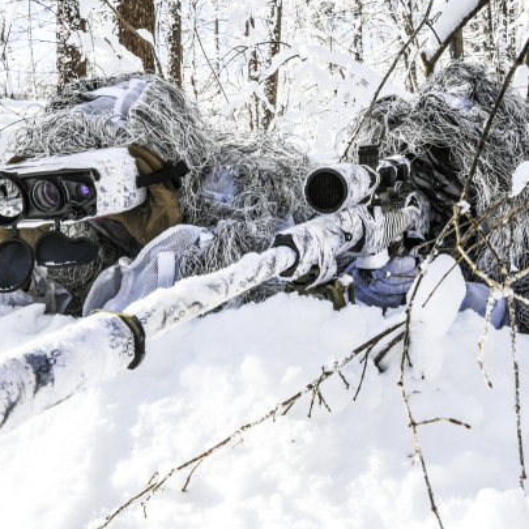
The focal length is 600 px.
Question: How long is the black lens cap @ (64, 251) at its longest point, in inches? Round it.
Answer: 3 inches

Question: Which object has the greater depth, the fallen branch @ (252, 425) or the black lens cap @ (64, 251)?
Answer: the black lens cap

Question: Estimate the distance that separates the black lens cap @ (64, 251) and the fallen branch @ (252, 425). Measure in inches. Round it.
Answer: 16 inches

